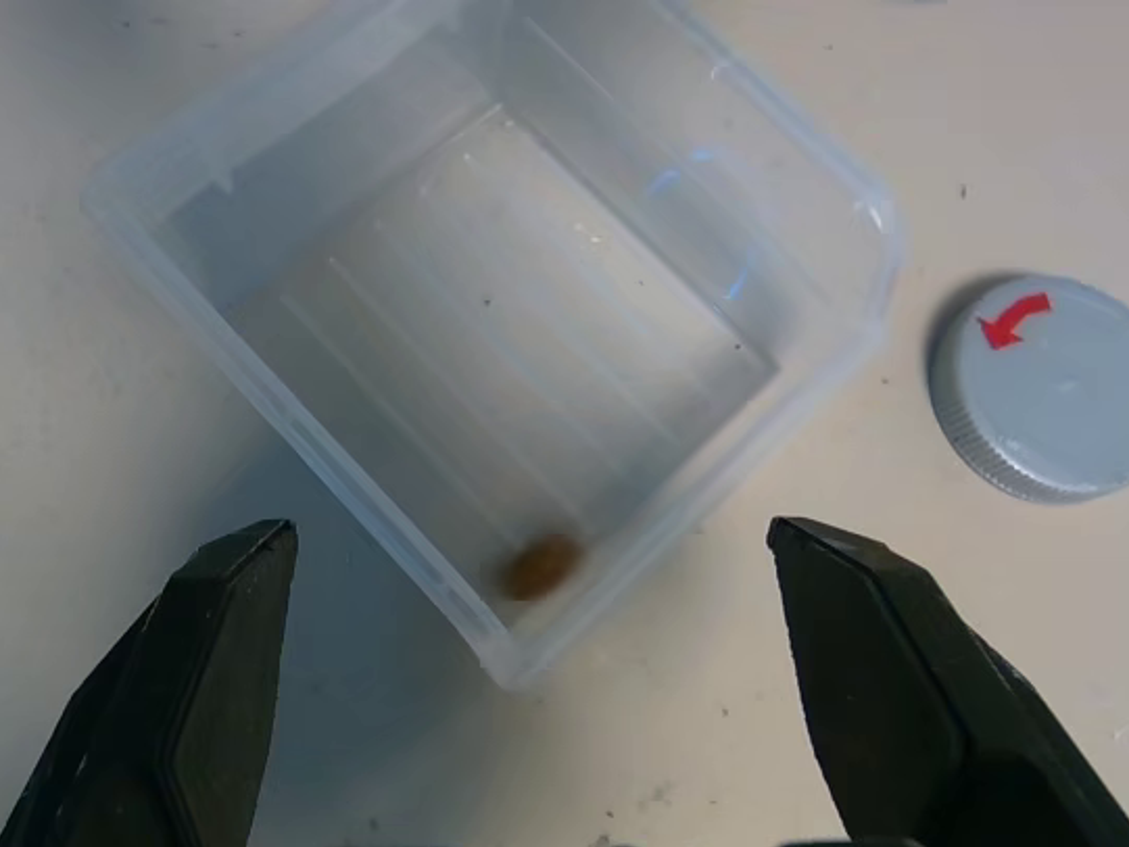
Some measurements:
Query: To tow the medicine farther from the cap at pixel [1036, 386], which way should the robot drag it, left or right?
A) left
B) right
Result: A
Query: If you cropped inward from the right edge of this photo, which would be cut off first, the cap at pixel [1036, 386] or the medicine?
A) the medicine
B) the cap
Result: B
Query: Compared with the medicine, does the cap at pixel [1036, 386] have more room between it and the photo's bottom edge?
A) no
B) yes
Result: B
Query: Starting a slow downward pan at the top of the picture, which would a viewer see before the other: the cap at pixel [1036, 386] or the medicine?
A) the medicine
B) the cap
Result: B
